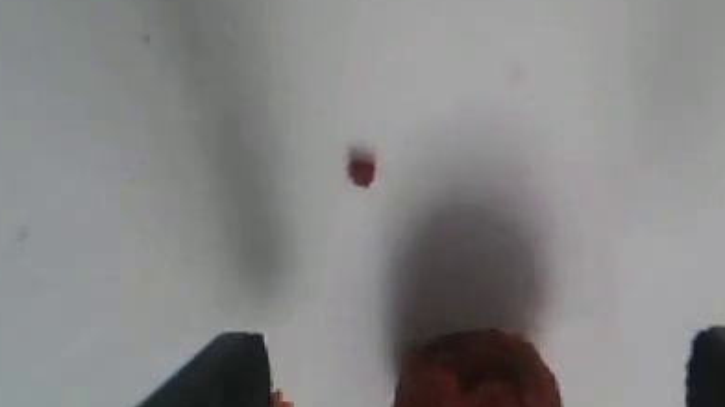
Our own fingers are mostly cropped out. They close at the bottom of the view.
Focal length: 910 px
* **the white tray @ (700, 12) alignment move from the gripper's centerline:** right 34 mm, up 44 mm
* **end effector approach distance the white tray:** 37 mm
